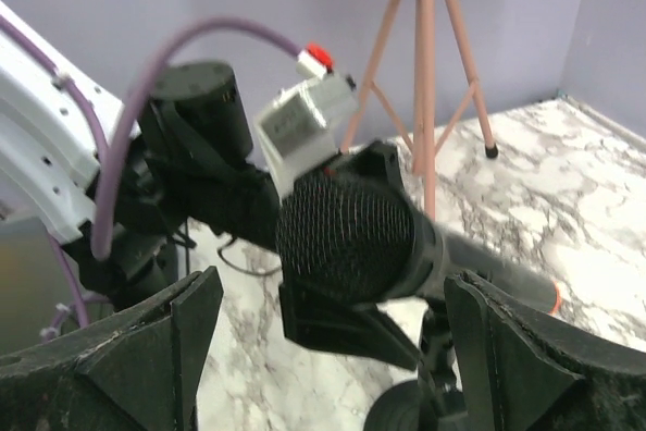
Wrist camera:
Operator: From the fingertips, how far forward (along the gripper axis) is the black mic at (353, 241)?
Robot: 14 mm
